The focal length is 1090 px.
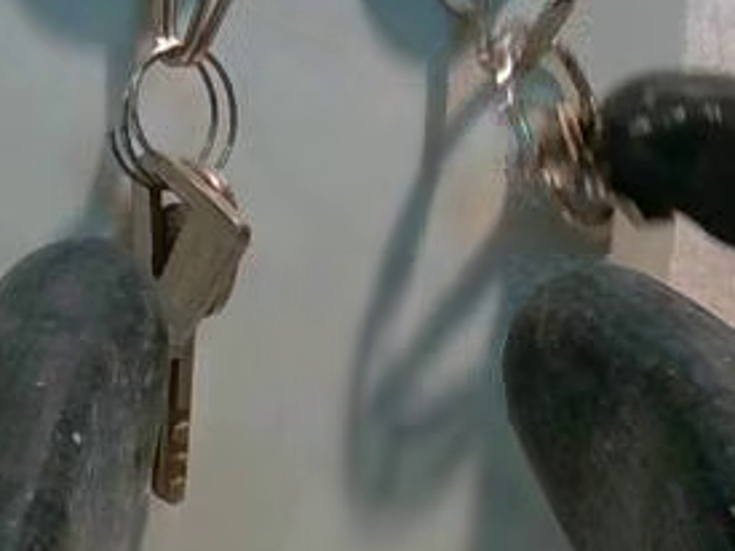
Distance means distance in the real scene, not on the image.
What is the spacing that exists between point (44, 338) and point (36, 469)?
15mm

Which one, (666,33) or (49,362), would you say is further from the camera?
(666,33)

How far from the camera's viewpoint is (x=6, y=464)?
0.07m

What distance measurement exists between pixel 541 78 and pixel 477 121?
0.055 feet

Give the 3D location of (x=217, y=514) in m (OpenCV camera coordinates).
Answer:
(-0.024, 0.039, 0.178)

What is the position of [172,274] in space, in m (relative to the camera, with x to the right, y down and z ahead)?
(-0.028, 0.000, 0.156)

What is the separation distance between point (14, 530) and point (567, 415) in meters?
0.05

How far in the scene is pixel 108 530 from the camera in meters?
0.08

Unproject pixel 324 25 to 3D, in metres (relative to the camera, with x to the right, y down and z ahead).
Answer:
(-0.007, -0.040, 0.171)

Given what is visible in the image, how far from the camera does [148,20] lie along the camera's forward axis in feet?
0.50

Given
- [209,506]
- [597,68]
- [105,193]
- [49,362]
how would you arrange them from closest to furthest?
[49,362] < [105,193] < [209,506] < [597,68]

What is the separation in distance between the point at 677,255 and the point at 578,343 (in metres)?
0.15

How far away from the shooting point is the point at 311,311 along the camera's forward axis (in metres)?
0.18

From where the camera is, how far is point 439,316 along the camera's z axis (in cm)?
19.8

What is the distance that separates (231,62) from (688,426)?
0.10m

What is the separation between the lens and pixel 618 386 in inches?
3.39

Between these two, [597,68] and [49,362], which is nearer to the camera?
[49,362]

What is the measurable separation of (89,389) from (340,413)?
4.59 inches

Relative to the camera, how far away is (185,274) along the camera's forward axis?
15.5cm

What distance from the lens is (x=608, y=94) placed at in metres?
0.21

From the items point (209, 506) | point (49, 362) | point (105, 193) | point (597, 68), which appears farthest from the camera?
point (597, 68)

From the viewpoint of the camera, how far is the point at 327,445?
0.19 m
